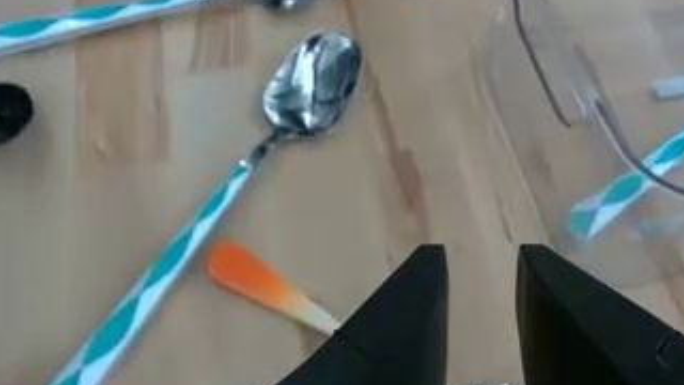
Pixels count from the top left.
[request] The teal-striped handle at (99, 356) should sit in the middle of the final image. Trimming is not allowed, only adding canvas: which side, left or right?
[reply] left
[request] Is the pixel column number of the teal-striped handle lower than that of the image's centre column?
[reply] yes
